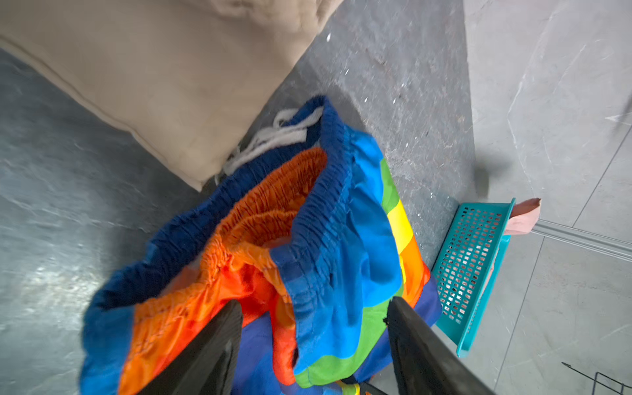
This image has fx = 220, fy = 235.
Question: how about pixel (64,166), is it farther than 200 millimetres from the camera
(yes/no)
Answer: No

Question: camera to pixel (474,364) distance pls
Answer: 658 millimetres

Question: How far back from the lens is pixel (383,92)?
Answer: 254 millimetres

